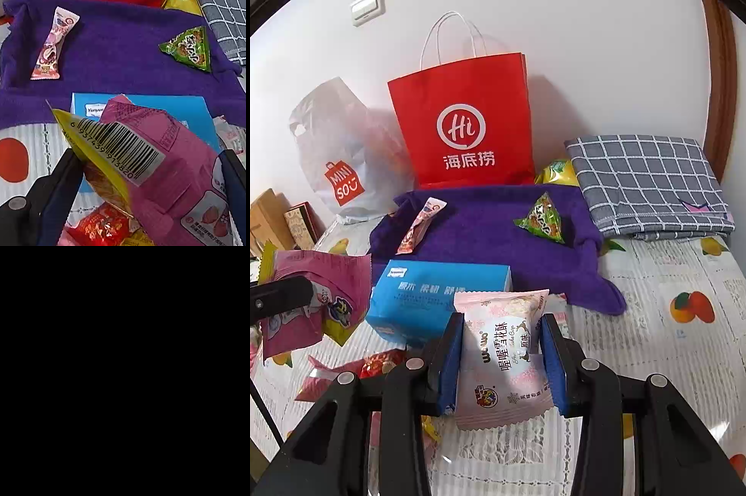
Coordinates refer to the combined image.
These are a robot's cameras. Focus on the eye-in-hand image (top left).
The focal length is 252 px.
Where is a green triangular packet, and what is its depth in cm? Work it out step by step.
Pixel: (189, 48)
Edge pixels: (170, 56), (209, 49)
Apparent size = sqrt((209 - 170)**2 + (56 - 49)**2) = 40 px
Real size ~ 6.4 cm
Depth = focal length * real size / apparent size = 252 * 6.4 / 40 = 40.3 cm
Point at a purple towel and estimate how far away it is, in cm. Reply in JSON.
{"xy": [121, 50], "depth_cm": 38.8}
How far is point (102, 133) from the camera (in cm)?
10.3
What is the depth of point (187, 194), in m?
0.095
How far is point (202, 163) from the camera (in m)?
0.105
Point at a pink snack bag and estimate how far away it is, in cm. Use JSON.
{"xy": [174, 173], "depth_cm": 9.8}
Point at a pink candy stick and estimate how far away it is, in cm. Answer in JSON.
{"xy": [54, 43], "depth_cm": 31.8}
